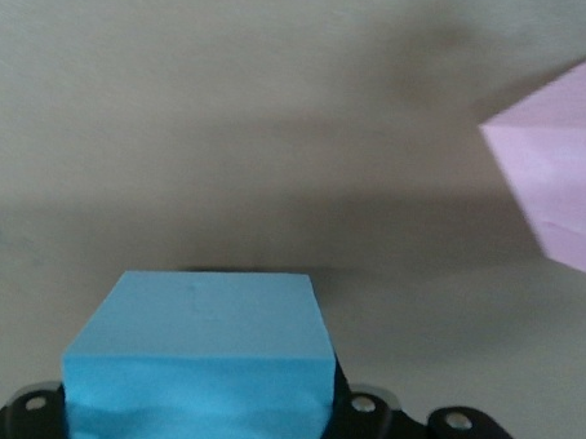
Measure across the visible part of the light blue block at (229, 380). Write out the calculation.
Real size ≈ 6.1 cm
Edge pixels: (63, 380), (333, 380)
Size in pixels = 333 - 63 = 270 px
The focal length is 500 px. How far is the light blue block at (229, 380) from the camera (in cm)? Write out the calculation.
Distance = focal length * real size / size in pixels = 500 * 6.1 / 270 = 11.3 cm
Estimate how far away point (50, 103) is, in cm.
18.1
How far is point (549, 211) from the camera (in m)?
0.18
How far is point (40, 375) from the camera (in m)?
0.20
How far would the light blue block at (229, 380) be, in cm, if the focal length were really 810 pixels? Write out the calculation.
Distance = focal length * real size / size in pixels = 810 * 6.1 / 270 = 18.3 cm
